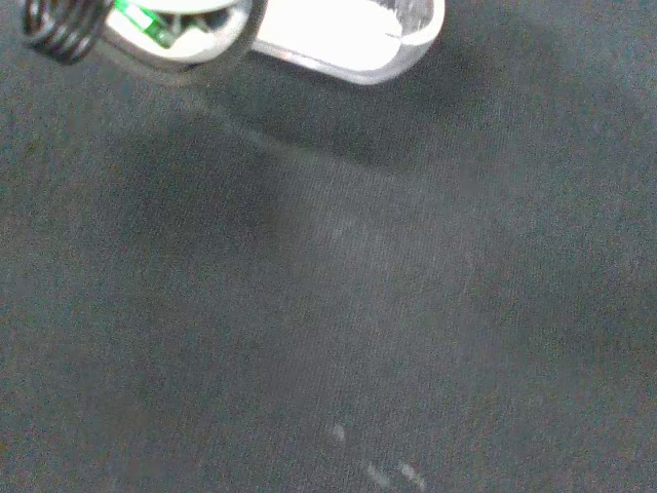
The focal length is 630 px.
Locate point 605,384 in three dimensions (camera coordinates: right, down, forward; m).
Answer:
(0.057, 0.028, 0.131)

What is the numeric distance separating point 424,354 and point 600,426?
38 mm

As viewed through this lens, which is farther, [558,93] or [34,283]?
[558,93]

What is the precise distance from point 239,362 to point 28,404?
3.6 cm

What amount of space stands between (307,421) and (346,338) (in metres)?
0.018

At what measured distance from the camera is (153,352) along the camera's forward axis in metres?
0.115

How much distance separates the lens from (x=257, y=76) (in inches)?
5.82

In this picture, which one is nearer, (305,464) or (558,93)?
(305,464)

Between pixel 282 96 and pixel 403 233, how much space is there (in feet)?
0.143

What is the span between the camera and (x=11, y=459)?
0.103 metres

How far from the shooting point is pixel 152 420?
110 mm

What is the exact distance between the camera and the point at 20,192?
0.405 feet

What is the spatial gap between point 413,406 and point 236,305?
0.039 m

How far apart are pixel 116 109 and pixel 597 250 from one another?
113mm

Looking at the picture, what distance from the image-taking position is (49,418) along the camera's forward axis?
0.107 meters

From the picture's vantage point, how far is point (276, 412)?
11.4 centimetres

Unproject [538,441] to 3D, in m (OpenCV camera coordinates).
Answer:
(0.040, 0.038, 0.123)

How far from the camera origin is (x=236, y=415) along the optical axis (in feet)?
0.370

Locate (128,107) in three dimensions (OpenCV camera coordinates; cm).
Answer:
(-4.4, -3.1, 13.7)

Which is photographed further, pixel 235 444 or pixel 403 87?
pixel 403 87

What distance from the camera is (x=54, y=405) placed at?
0.355ft
